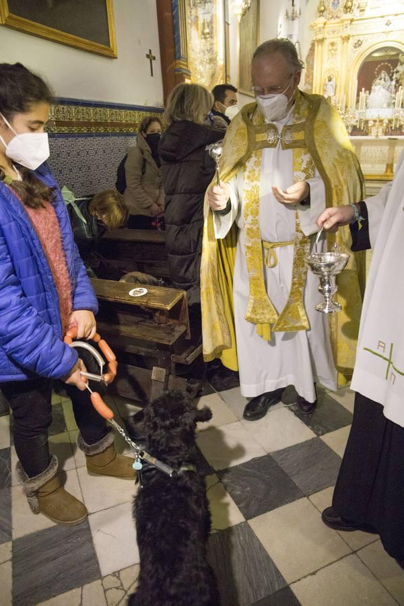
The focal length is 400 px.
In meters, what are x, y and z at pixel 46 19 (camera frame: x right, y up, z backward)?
(-1.37, 2.51, -3.53)

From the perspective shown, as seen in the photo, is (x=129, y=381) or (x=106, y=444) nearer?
(x=106, y=444)

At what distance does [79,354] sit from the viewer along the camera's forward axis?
6.54ft

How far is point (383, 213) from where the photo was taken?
4.88 ft

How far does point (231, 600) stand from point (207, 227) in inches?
73.2

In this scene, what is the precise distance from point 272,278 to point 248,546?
146 centimetres

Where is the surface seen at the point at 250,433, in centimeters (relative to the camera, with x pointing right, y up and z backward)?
(31, -84, -258)

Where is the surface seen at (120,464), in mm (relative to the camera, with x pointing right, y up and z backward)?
(-463, -912, -2256)

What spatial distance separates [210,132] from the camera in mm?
2637

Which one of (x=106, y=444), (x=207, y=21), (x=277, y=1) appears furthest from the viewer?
(x=277, y=1)

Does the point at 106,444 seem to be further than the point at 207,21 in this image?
No

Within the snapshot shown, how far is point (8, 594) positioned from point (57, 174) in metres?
3.44

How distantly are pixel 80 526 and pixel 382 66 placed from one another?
38.8 ft

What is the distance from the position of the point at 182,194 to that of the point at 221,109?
249 centimetres

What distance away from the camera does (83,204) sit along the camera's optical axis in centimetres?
353

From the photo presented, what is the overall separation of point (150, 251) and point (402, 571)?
276 cm

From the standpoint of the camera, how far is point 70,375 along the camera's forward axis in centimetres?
160

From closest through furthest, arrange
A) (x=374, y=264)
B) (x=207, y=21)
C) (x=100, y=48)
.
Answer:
(x=374, y=264), (x=100, y=48), (x=207, y=21)

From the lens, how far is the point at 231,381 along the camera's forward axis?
125 inches

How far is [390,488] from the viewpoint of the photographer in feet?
5.01

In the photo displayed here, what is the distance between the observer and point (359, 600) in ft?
5.28

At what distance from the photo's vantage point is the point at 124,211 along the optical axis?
12.5ft

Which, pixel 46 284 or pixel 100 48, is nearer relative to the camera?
pixel 46 284
